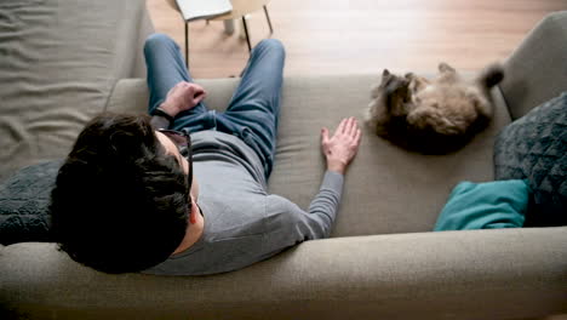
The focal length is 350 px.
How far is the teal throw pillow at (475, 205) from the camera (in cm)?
101.2
